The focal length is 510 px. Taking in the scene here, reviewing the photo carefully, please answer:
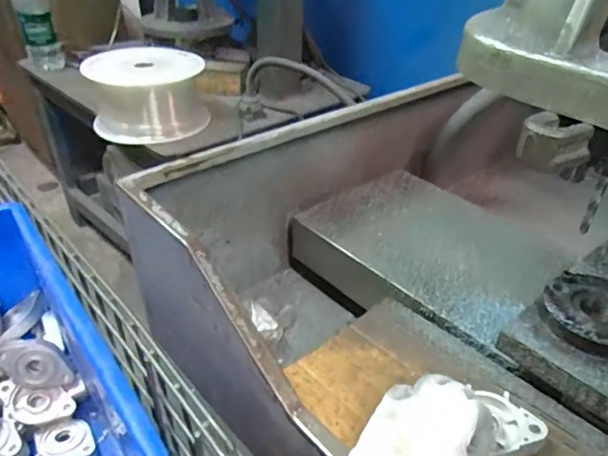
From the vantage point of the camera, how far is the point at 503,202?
3.534 feet

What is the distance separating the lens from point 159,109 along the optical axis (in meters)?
1.42

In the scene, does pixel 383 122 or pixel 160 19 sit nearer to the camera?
pixel 383 122

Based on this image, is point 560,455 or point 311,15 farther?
point 311,15

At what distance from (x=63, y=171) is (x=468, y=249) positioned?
1907 millimetres

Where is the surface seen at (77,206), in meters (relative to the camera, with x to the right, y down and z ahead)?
(-0.955, -0.086, 2.219)

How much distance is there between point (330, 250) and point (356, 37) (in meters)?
1.29

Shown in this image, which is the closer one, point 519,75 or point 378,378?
point 519,75

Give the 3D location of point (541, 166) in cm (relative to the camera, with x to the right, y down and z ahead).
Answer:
(14.7, -3.7, 30.6)

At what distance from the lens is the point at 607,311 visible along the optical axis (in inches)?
19.78

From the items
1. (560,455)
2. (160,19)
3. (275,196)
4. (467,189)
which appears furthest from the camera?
(160,19)

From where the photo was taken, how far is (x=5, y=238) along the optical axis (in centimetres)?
74.9

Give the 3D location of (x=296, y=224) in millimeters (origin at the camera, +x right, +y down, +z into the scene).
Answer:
(-9, -5, 790)

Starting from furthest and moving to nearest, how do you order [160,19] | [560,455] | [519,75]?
[160,19], [560,455], [519,75]

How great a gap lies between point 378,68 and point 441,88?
3.086ft

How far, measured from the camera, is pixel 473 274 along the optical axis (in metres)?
0.66

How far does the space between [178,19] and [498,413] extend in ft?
5.49

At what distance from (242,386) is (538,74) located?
381 millimetres

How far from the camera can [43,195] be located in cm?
249.1

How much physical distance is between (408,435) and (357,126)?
21.87 inches

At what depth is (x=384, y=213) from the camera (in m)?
0.78

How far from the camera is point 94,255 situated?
179.1 cm

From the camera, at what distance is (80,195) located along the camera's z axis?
216.9cm
